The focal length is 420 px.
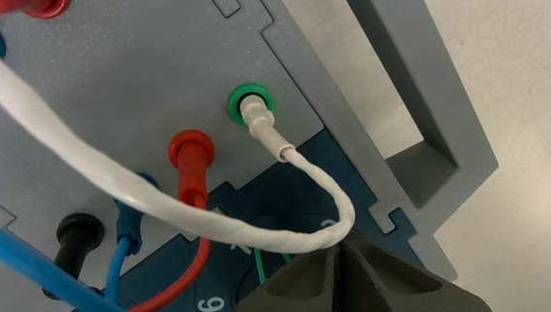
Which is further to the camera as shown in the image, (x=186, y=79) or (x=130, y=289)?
(x=130, y=289)

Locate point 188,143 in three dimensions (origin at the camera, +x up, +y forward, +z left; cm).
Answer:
(0.4, 13.0, 2.6)

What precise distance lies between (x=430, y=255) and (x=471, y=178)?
1.47 inches

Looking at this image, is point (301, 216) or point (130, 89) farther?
point (301, 216)

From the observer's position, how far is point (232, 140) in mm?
137

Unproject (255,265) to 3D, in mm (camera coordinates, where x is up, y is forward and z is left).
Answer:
(-41, 157, 7)

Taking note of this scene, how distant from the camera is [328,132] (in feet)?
0.462

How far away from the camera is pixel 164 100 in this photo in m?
0.128

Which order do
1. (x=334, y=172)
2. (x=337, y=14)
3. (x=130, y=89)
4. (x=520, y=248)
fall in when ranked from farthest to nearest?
(x=520, y=248)
(x=337, y=14)
(x=334, y=172)
(x=130, y=89)

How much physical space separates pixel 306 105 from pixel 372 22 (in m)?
0.034

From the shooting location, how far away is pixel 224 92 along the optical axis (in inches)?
5.11

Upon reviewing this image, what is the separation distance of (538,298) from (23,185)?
376 millimetres

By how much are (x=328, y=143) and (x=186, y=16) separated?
0.193ft

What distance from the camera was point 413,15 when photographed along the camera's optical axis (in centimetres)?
13.0

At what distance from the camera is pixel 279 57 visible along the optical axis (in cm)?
12.8

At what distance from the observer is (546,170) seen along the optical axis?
27.7 cm

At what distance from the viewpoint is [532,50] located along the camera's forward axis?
237 millimetres

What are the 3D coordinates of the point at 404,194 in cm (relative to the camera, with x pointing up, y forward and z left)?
(-1.5, 15.6, -4.9)

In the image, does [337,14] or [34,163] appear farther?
[337,14]

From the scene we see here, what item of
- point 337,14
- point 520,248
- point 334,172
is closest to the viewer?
point 334,172

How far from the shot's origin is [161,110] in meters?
0.129

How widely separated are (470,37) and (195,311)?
0.650 ft

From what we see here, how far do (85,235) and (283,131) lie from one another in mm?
69
